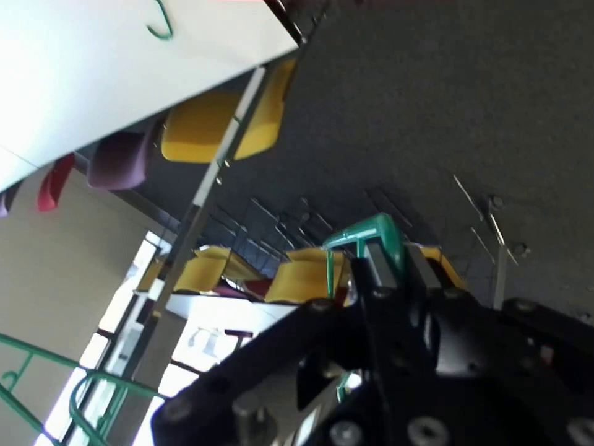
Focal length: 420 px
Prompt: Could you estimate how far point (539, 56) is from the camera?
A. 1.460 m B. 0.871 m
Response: A

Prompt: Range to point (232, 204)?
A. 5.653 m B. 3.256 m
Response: B

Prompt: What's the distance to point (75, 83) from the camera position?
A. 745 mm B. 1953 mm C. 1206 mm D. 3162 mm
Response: C

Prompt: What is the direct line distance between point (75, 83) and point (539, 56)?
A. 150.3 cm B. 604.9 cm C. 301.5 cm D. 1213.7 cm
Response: A

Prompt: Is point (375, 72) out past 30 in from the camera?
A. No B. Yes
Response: B

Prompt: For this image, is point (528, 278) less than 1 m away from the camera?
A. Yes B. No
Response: B

